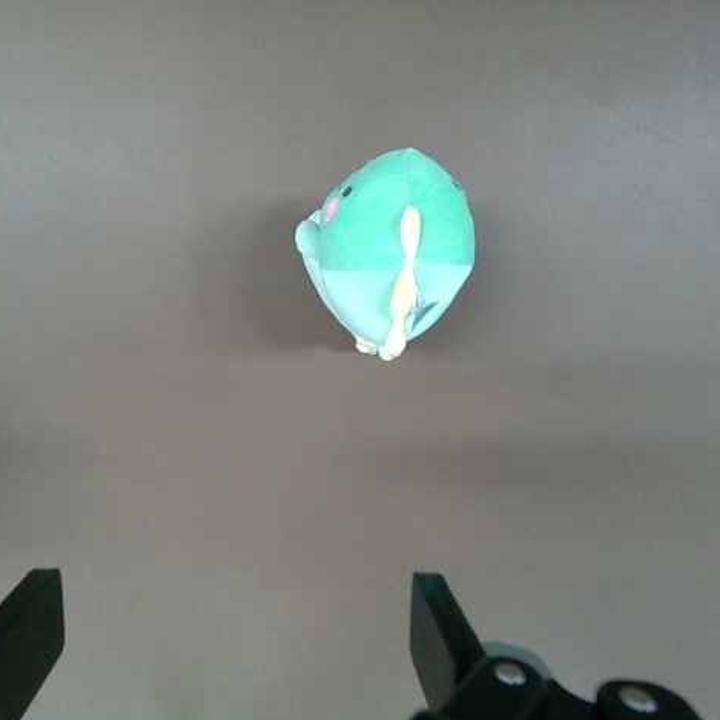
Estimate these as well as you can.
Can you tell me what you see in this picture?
A rounded teal and light-blue plush toy with a pink cheek and cream-coloured trim lies on a plain grey surface, with the black jaws of a gripper open at the bottom edge.
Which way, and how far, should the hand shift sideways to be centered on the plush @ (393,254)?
Right by 8.1 cm
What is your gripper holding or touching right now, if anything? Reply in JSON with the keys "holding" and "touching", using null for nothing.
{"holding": null, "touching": null}
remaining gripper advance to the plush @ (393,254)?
Roughly 21.2 cm
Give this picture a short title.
Teal plush on a plain grey surface
